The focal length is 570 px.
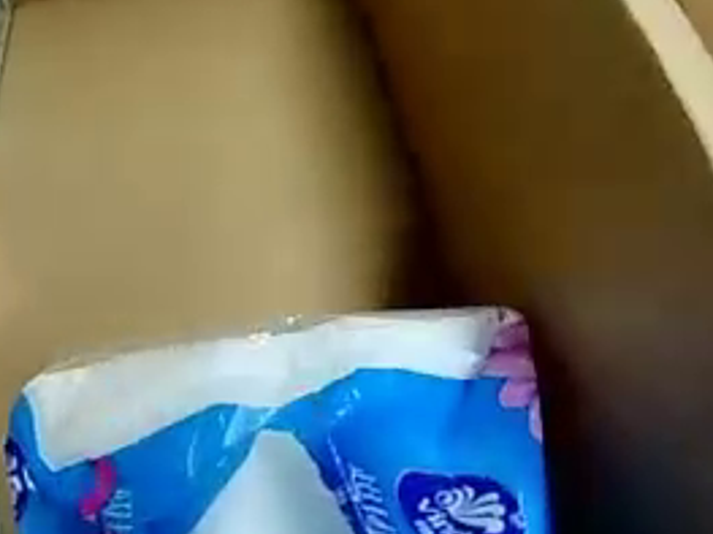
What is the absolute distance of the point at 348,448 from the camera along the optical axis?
0.07 m

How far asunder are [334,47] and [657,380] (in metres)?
0.13

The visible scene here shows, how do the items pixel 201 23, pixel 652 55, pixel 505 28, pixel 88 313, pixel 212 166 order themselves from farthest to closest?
pixel 201 23 → pixel 212 166 → pixel 88 313 → pixel 505 28 → pixel 652 55

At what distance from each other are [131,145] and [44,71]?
1.74 inches

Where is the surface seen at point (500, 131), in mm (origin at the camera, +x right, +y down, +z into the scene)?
(29, -28, 113)

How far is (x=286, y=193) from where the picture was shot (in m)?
0.14

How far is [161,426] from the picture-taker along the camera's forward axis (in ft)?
0.26

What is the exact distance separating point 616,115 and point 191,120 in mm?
109

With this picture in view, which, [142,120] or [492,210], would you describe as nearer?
[492,210]

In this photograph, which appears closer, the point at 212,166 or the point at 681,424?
the point at 681,424

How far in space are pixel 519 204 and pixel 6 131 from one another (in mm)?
136

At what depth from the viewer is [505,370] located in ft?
0.30

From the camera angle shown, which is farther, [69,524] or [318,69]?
[318,69]

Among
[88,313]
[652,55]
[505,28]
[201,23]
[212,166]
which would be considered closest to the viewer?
[652,55]

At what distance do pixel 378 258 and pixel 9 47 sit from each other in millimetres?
136

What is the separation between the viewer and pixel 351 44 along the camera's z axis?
6.63 inches

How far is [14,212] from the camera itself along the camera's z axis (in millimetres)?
130

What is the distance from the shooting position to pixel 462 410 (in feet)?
0.28

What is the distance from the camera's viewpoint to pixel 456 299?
14.0 cm

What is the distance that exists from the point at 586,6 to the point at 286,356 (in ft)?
0.24

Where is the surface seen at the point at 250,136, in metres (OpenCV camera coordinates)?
(-0.027, -0.035, 0.149)

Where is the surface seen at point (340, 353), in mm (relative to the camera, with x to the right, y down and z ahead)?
(-2, 13, 87)

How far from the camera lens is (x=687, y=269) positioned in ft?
0.23
